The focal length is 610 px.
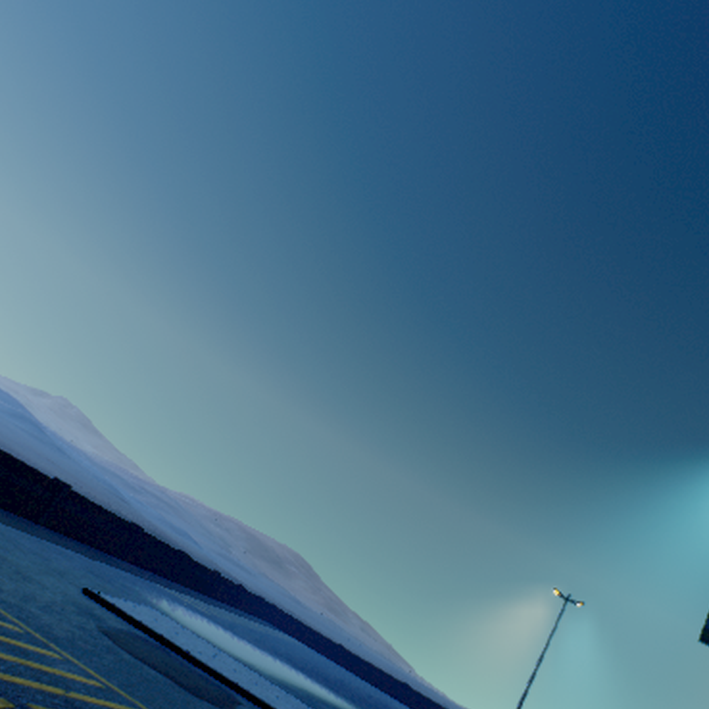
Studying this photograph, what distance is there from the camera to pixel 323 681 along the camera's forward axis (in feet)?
76.5

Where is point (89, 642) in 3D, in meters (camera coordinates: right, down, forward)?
(-3.53, 3.87, 7.71)

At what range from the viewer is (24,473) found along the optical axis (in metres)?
17.9

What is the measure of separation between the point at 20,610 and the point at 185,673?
3074 mm

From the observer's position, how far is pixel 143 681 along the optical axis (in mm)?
7305

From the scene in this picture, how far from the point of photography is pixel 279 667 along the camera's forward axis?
1853cm

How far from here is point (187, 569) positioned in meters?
31.1

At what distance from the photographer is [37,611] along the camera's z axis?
25.5ft

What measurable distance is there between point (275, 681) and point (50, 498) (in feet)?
31.9

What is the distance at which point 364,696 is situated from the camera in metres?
28.2

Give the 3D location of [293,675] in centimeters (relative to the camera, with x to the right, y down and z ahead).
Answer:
(-201, 1051, 1858)

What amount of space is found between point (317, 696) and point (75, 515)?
34.4 ft

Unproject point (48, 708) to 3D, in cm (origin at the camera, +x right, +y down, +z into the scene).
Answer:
(-255, 296, 475)

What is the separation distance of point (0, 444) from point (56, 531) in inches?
647

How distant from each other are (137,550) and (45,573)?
51.2 ft

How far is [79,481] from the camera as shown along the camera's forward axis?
4496 cm

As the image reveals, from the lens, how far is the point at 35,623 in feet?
23.5
